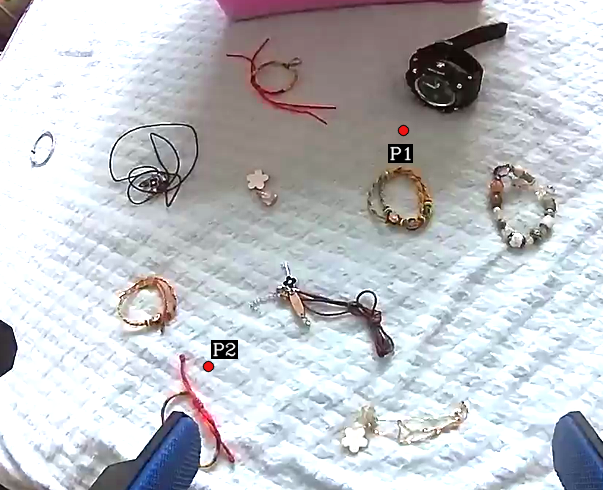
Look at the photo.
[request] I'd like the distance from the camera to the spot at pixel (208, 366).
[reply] 35.9 cm.
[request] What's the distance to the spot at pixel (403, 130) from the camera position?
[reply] 39.1 cm.
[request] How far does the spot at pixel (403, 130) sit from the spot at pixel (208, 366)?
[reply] 26.4 cm.
